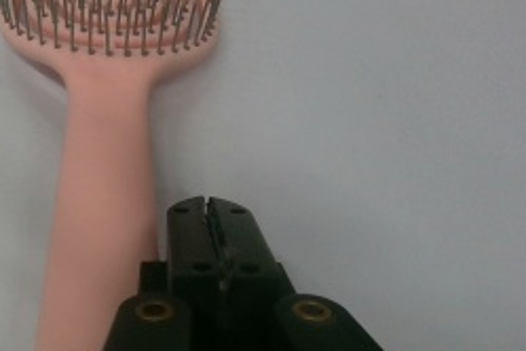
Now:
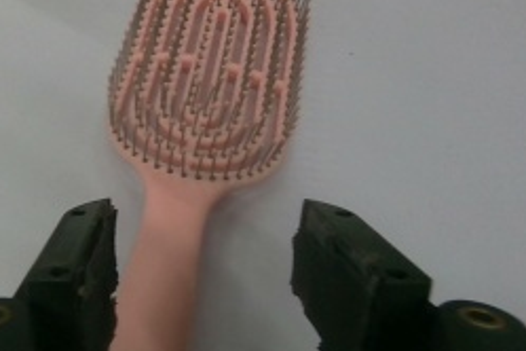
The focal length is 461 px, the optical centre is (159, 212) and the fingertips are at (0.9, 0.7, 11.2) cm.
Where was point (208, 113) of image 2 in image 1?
out of view
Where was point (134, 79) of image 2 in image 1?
out of view
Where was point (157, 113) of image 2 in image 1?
out of view
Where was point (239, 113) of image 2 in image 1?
out of view
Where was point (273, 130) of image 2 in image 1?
[200, 5]
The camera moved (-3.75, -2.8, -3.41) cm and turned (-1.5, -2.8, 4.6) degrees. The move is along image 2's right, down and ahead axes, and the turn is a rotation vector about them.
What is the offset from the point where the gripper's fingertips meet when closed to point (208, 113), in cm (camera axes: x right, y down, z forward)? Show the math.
Match in image 1: out of view, so can't triangulate
Estimated depth ≈ 17.1 cm
Right of the camera = (x − centre x) × depth / focal length = (208 − 159) × 17.1 / 461 = 1.8 cm
Down from the camera = (y − centre y) × depth / focal length = (113 − 212) × 17.1 / 461 = -3.7 cm
Offset = (right, down, depth) − fingertips = (1.8, -3.7, 17.1) − (0.9, 0.7, 11.2) = (0.9, -4.4, 5.9) cm
Between the fingers? no
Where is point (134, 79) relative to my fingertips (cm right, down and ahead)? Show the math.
Match in image 1: out of view, so can't triangulate
Estimated depth ≈ 18.1 cm
Right of the camera = (x − centre x) × depth / focal length = (134 − 159) × 18.1 / 461 = -1.0 cm
Down from the camera = (y − centre y) × depth / focal length = (79 − 212) × 18.1 / 461 = -5.2 cm
Offset = (right, down, depth) − fingertips = (-1.0, -5.2, 18.1) − (0.9, 0.7, 11.2) = (-1.9, -5.9, 6.9) cm
Between the fingers? no
